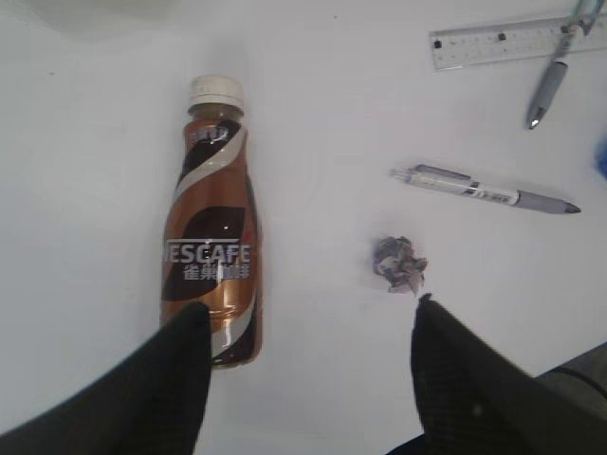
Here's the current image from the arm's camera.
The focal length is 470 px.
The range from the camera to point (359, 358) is 31.9 cm.
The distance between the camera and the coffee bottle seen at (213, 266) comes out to 24.8 cm.
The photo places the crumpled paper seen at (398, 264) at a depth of 30.5 cm.
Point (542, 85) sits 35.6 cm from the camera.
